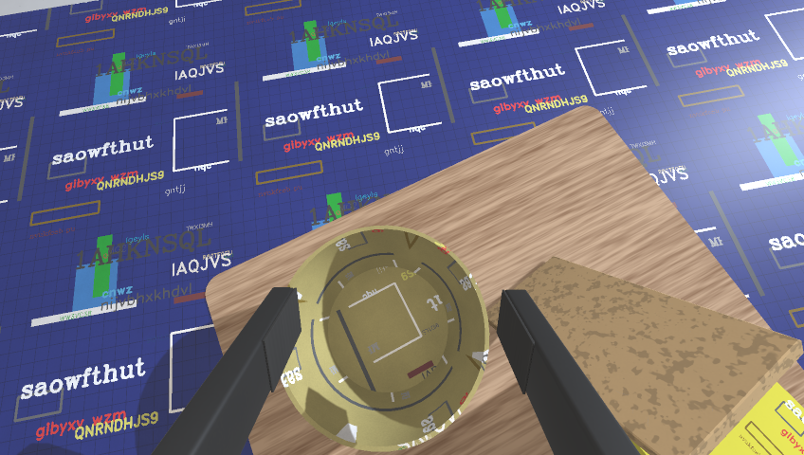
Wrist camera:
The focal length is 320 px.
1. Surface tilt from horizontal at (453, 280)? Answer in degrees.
75
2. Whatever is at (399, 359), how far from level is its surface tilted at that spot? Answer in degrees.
0
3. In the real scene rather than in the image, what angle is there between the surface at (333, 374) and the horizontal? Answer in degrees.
71
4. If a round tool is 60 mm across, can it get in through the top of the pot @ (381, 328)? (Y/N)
Y
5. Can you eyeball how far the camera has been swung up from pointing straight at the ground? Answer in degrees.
16
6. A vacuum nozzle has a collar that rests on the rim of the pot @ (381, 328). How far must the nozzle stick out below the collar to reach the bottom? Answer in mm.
45
